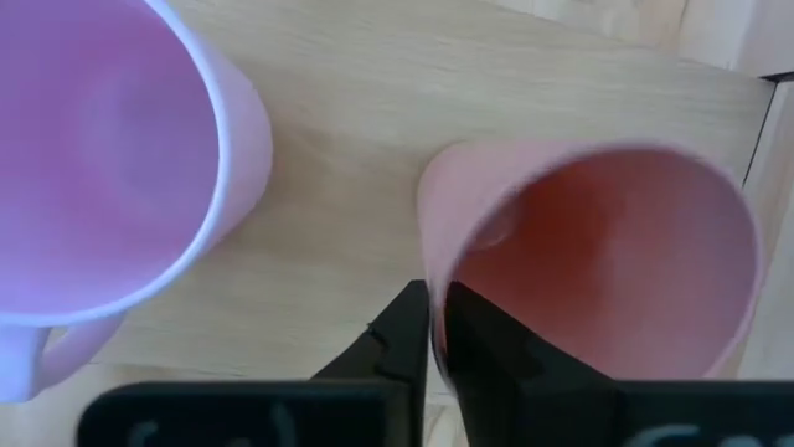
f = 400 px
Relative to the salmon-pink cup located at (597, 235), is a rightward gripper move in the camera view a move away from or toward it?
Answer:
toward
Which side of the salmon-pink cup located at (597, 235), left or right, should a spoon go if it must sit between the salmon-pink cup located at (597, 235) and the handle located at (34, 368) in the picture?
Answer:
left
If one sentence says the handle located at (34, 368) is not left of centre and another says the handle located at (34, 368) is not right of centre, which sentence is wrong, the first or the second?
Answer:
the first
If the camera's far clipping plane were pulled steadily inward, which of the pink cup located at (137, 148) or the handle located at (34, 368) would get clipped first?
Answer:
the pink cup
